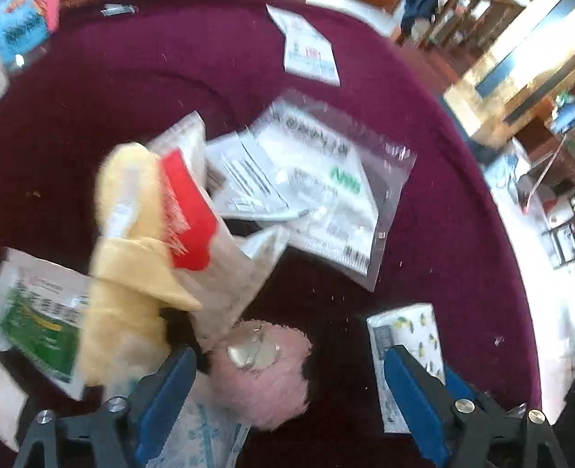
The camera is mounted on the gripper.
true distance the spot at (98, 327) to the fluffy pink plush at pixel (267, 380): 8 cm
